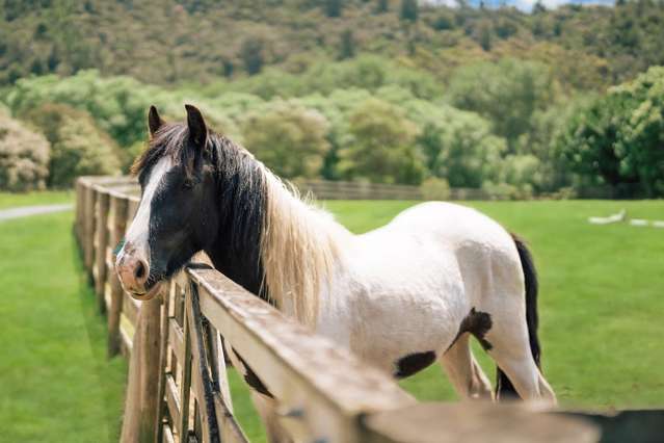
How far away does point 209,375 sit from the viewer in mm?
2416

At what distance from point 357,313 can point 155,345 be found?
3.85 ft

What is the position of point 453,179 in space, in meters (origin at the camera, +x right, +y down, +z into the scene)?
(11.06, -3.83, 69.81)

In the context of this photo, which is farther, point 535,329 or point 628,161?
point 628,161

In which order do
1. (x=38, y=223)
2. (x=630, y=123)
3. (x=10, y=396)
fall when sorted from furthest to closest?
(x=630, y=123) > (x=38, y=223) > (x=10, y=396)

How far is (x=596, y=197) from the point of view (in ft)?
124

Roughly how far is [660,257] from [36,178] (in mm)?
35585

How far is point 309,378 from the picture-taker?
1000 mm

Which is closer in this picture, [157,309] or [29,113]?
[157,309]

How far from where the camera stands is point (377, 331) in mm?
3561

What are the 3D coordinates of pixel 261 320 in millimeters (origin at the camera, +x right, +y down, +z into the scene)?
(-141, 197, 1526)

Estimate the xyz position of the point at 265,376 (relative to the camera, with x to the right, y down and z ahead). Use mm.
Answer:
(-117, 273, 1349)

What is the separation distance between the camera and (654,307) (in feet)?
33.4

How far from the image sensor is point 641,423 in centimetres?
98

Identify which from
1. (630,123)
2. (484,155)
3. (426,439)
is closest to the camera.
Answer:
(426,439)

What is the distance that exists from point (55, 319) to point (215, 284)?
7518mm

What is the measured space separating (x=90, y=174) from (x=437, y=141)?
116 ft

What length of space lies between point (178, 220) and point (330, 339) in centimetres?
85

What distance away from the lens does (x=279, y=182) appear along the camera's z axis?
3.32 metres

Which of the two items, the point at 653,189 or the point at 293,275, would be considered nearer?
the point at 293,275

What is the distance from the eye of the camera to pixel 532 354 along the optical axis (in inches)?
178

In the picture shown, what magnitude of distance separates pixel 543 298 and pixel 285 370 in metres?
10.2

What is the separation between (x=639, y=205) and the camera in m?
19.7
